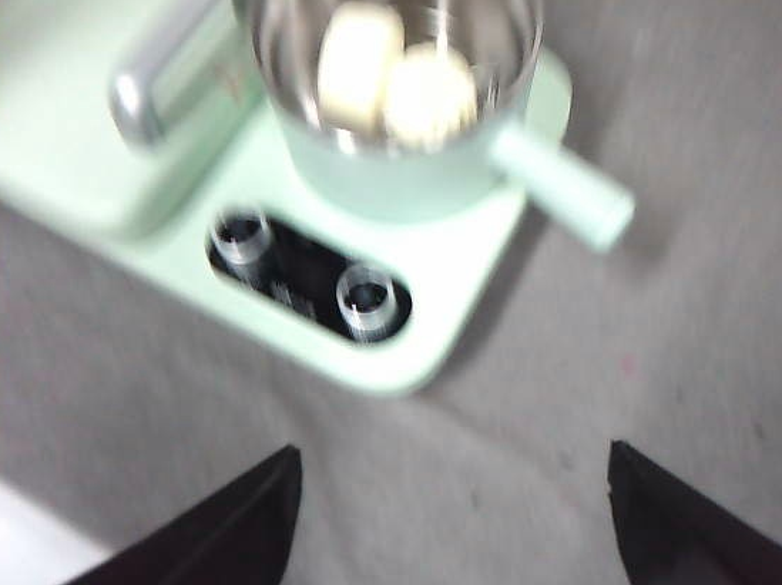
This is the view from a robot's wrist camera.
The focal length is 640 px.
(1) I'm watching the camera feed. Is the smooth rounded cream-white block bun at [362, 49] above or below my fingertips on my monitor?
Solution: The smooth rounded cream-white block bun at [362, 49] appears above the fingertips in the picture.
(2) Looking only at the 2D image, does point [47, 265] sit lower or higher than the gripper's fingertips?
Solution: Point [47, 265] is higher in the 2D image.
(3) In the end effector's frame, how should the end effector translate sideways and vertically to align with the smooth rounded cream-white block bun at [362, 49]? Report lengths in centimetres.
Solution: It's 5 centimetres left and 8 centimetres up in the gripper's frame.
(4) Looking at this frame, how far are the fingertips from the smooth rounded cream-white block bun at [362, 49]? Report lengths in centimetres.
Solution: 30 centimetres in a straight line.
